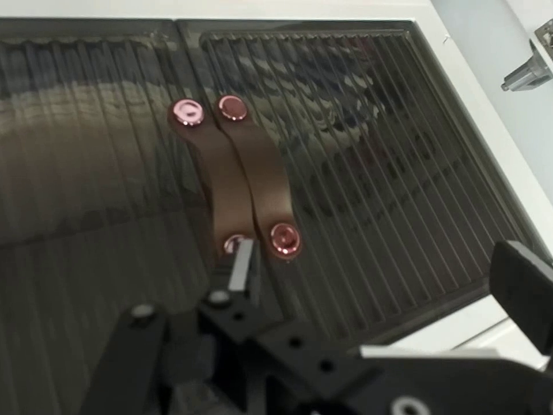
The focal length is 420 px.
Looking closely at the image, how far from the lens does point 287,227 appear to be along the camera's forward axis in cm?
20.5

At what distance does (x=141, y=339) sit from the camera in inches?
3.89

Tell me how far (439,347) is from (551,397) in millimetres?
163

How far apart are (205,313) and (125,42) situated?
0.617 feet

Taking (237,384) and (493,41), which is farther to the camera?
(493,41)

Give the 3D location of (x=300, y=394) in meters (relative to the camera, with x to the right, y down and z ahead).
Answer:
(0.005, 0.037, 0.084)

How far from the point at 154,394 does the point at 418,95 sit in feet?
0.95

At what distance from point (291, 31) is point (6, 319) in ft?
0.79

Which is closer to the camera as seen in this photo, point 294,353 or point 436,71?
point 294,353

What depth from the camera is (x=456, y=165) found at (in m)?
0.29

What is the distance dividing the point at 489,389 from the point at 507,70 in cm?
76.8

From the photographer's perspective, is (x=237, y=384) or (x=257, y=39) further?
(x=257, y=39)

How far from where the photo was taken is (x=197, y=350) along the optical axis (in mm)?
112

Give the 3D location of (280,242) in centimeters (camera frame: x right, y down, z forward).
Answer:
(0.2, 1.7, 20.3)

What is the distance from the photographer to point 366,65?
0.31m

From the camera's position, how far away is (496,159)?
0.29 meters

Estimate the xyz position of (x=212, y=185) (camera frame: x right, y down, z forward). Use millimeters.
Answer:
(-29, -10, 196)

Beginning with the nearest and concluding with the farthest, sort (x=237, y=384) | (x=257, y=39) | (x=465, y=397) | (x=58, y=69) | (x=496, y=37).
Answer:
(x=465, y=397) → (x=237, y=384) → (x=58, y=69) → (x=257, y=39) → (x=496, y=37)

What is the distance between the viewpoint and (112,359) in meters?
0.09

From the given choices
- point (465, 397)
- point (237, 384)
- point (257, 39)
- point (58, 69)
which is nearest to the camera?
point (465, 397)

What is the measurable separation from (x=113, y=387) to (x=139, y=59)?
0.656ft

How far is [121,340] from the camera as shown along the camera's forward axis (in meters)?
0.10

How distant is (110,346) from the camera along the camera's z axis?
0.10m
